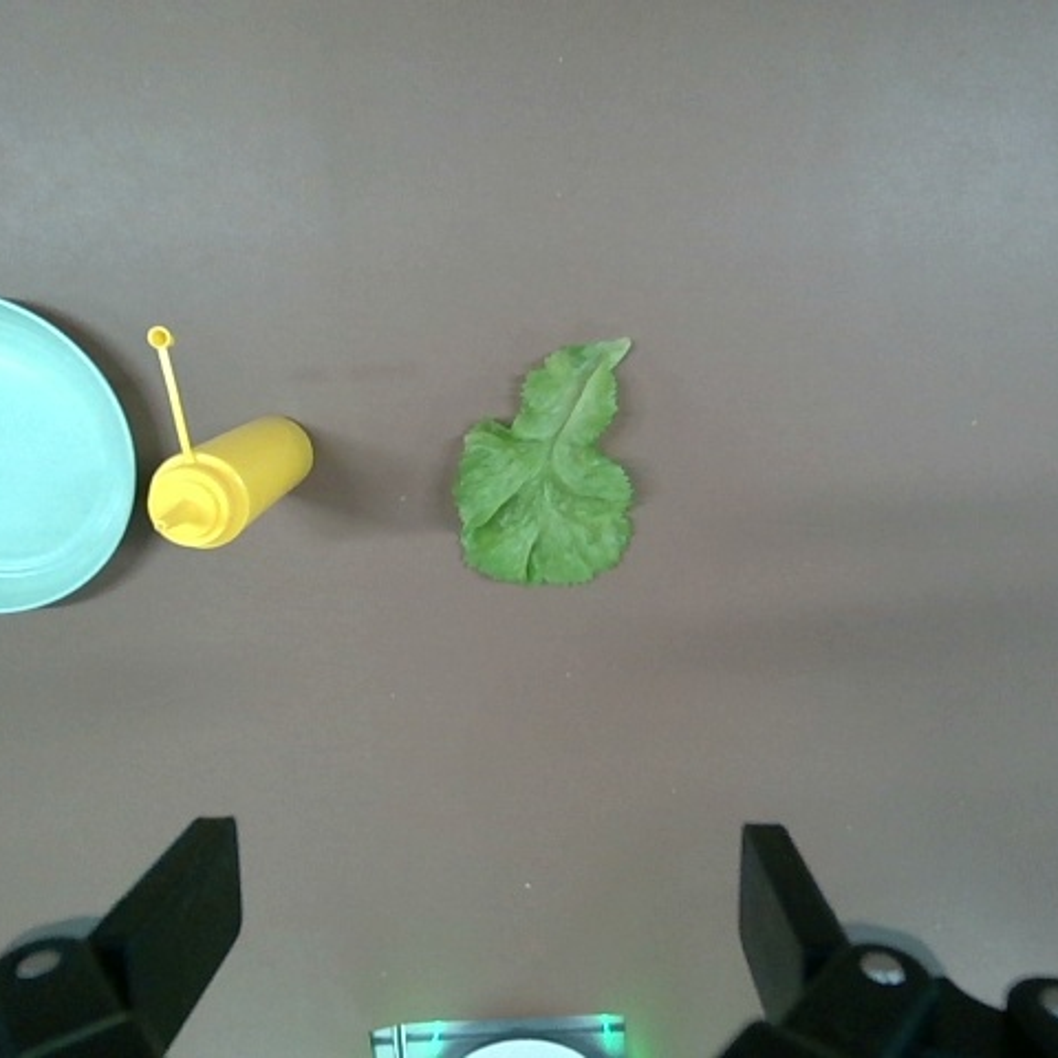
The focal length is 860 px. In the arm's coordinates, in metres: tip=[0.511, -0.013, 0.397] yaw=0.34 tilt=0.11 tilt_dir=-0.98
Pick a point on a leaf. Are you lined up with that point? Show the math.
Leaf: pixel (541, 497)
Going straight down, the gripper lands at: (513, 493)
Error right in the image ≈ 0.018 m
Error up in the image ≈ -0.004 m
Image right, in the arm's axes = (cos(yaw), sin(yaw)) = (cos(0.34), sin(0.34)) = (0.943, 0.333)
Image up, in the arm's axes = (-sin(yaw), cos(yaw)) = (-0.333, 0.943)
Move = error right × image right + error up × image up = 0.018 × (0.943, 0.333) + (-0.004) × (-0.333, 0.943) = (0.018, 0.002) m
Target = tip + move = (0.511, -0.013) + (0.018, 0.002) = (0.529, -0.011) m
Distance to move = √(0.018² + 0.002²) = 0.018 m
Lined up (within 0.02 m)? 0.018 < 0.02, so yes
